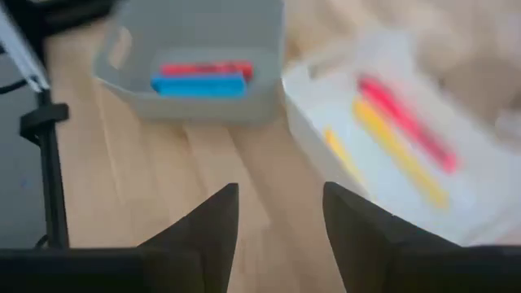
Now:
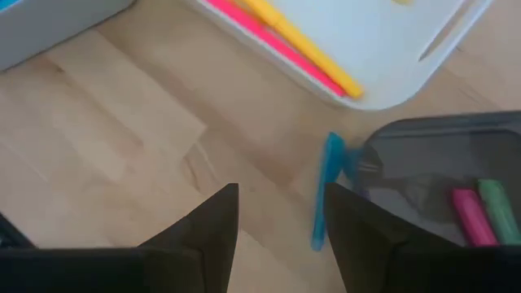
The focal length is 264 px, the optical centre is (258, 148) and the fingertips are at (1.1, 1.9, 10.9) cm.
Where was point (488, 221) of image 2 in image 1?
out of view
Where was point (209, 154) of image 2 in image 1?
[263, 244]
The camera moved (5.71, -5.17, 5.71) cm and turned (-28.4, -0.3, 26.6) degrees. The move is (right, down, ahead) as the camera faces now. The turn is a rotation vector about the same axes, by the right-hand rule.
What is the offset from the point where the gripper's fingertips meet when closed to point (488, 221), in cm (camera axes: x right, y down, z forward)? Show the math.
Same point in image 1: out of view, so can't triangulate
Estimated depth ~ 17.1 cm
Right of the camera ~ 15.1 cm
Down from the camera ~ 4.8 cm
From the fingertips = (right, down, depth) - fingertips = (15.1, 4.8, 17.1) - (1.1, 1.9, 10.9) = (14.0, 2.9, 6.2) cm
Between the fingers? no
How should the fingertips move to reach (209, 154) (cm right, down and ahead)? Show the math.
Same point in image 1: (263, 244)
Lens distortion: small
With the camera's turn undone = (263, 244) rotated by (28.4, 0.3, -26.6) degrees = (275, 101)
Disparity in x = 275 - 209 = 66 px
Pixels from centre = 275 - 258 = 17 px
Depth = (focal length * move right - pixels from centre * move ahead) / disparity = (264 * 5.71 - 17 * 5.71) / 66 = (1507.44 - 97.07) / 66 = 1410.37 / 66 = 21.4 cm
Right of the camera = (x - centre x) * depth / focal length = (209 - 258) * 21.4 / 264 = -4.0 cm
Down from the camera = (y - centre y) * depth / focal length = (154 - 148) * 21.4 / 264 = 0.5 cm
From the fingertips = (right, down, depth) - fingertips = (-4.0, 0.5, 21.4) - (1.1, 1.9, 10.9) = (-5.1, -1.4, 10.5) cm
Between the fingers? no
